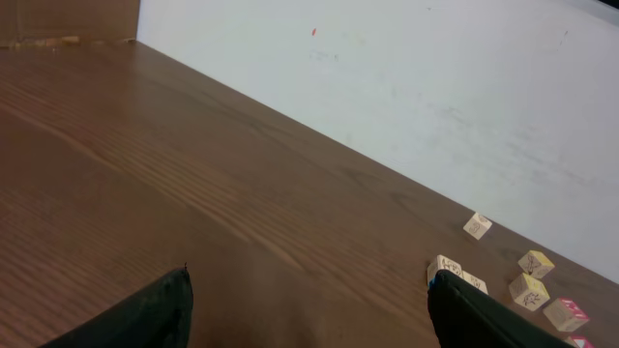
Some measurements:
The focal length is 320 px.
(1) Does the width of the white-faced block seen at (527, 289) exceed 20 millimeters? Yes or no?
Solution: yes
